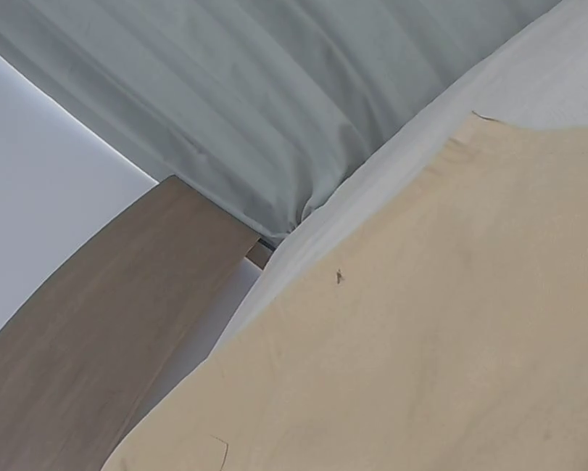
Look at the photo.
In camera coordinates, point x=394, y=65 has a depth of 98.9 centimeters.
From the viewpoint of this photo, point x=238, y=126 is 125.8 centimeters away.
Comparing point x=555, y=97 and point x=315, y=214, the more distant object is point x=315, y=214.
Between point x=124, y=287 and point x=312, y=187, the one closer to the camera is point x=124, y=287.
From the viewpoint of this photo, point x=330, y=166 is 119.2 centimeters away.
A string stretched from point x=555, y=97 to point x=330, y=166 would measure 99.5 centimeters.
